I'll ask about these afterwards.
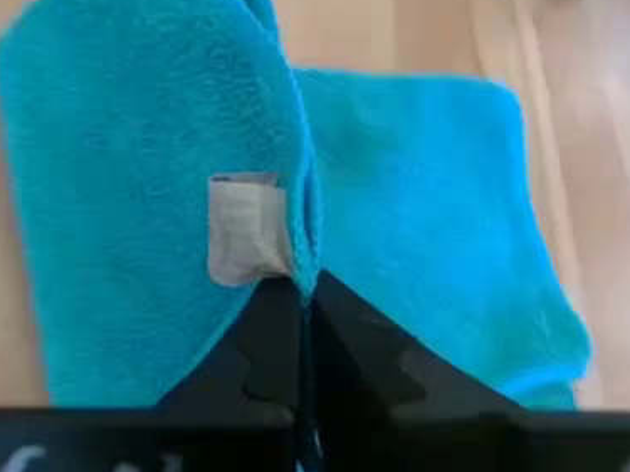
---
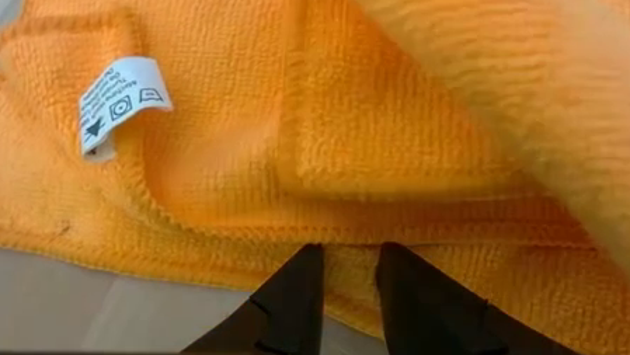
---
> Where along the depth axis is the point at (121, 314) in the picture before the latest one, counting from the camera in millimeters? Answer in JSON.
{"estimate_mm": 141}
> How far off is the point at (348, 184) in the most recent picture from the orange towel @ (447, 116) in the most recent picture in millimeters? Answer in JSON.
{"estimate_mm": 25}
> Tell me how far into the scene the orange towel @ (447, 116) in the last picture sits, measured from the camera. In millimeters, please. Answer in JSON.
{"estimate_mm": 96}
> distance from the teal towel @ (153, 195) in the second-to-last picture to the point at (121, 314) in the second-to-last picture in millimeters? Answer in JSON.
{"estimate_mm": 33}
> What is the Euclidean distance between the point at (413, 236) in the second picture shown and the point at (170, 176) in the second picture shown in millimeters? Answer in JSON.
{"estimate_mm": 62}
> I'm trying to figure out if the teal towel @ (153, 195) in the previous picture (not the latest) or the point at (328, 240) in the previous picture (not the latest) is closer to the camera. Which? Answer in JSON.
{"estimate": "teal towel @ (153, 195) in the previous picture (not the latest)"}
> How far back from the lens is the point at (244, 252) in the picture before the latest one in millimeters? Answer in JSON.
{"estimate_mm": 104}
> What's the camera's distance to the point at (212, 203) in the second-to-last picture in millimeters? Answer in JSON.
{"estimate_mm": 108}
